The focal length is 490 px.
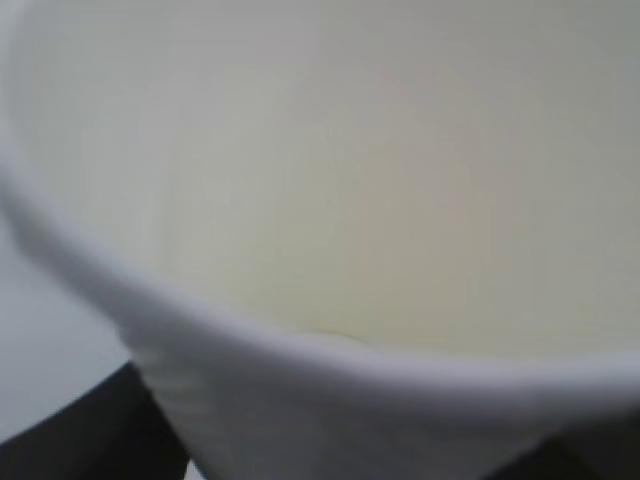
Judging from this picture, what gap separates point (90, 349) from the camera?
10.82 inches

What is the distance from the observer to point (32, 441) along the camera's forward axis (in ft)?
0.228

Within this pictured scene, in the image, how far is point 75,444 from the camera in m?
0.069

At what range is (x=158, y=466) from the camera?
0.085 meters

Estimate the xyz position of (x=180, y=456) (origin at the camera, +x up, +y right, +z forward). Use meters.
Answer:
(-0.045, -0.027, 0.095)

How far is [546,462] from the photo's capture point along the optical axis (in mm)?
70

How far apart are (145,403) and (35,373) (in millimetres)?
222

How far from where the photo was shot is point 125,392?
8.4cm

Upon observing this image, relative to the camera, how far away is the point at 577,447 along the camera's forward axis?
6.7cm

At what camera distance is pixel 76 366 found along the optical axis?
0.265 m

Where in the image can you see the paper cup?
(331, 200)

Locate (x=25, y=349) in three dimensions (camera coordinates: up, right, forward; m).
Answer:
(-0.069, -0.163, 0.274)

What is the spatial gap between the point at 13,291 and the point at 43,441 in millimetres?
285
